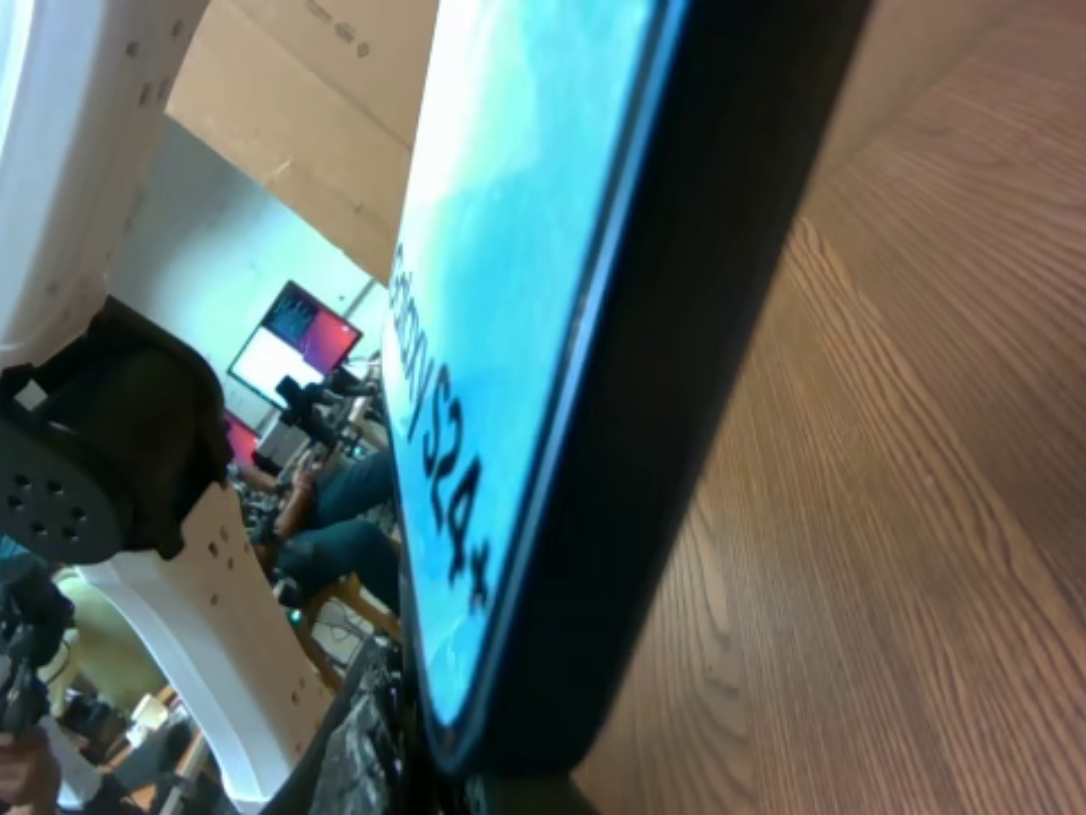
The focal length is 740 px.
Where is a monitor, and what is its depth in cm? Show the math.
Pixel: (302, 342)
Endpoints: (262, 394), (326, 306)
Apparent span = sqrt((326 - 262)^2 + (394 - 306)^2) = 109 px
Physical span ≈ 42.6 cm
Distance from the camera = focal length * physical span / apparent span = 740 * 42.6 / 109 = 289.2 cm
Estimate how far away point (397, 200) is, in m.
0.821
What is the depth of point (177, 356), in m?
0.327
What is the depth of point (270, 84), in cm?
79.3
